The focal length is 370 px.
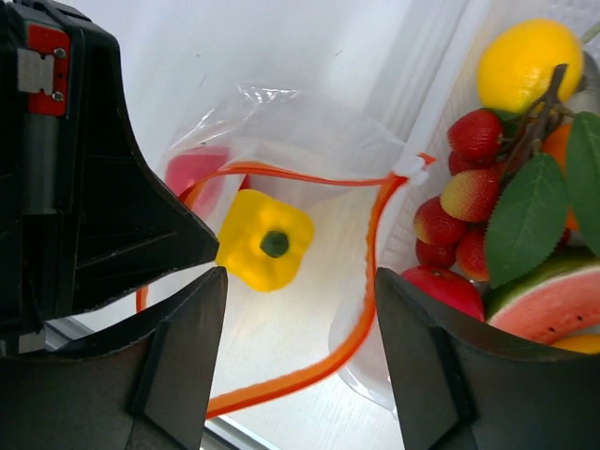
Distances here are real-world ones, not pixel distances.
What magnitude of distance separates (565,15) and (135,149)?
1.084ft

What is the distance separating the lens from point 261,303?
0.379m

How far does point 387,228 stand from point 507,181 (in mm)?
87

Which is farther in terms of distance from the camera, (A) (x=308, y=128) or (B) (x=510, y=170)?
(A) (x=308, y=128)

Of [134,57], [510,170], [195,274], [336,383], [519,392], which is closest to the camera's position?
[519,392]

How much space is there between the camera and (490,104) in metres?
0.263

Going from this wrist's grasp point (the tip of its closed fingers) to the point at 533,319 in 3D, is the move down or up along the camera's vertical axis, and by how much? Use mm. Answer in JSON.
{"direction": "down", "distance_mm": 49}

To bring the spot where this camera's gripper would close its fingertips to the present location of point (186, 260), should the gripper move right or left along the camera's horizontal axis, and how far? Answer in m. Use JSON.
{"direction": "left", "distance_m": 0.056}

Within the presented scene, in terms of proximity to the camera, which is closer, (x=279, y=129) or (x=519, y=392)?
(x=519, y=392)

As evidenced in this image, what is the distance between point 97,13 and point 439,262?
19.41 inches

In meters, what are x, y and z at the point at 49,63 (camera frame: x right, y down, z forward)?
(-0.058, -0.038, 0.083)

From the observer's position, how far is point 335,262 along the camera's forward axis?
0.364 metres

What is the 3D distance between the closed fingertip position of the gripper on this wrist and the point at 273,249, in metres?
0.125

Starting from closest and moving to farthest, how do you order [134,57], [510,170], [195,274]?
[510,170] → [195,274] → [134,57]

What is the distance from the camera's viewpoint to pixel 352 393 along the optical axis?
1.156 feet

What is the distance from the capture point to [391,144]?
1.172 feet

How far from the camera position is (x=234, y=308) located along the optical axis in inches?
15.19

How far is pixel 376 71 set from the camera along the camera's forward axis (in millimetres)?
365

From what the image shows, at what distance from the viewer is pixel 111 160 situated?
120mm

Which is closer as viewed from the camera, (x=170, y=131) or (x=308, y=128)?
(x=308, y=128)

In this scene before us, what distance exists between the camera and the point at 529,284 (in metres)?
0.263

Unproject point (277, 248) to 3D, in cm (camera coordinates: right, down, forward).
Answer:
(-1.9, 1.5, 27.3)

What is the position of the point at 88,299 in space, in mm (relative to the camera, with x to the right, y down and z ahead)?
(-84, 27, 142)

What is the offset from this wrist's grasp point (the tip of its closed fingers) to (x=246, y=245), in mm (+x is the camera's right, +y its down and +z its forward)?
(-42, -7, 127)

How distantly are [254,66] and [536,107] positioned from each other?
279 millimetres

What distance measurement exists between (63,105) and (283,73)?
329 millimetres

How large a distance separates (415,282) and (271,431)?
0.729 feet
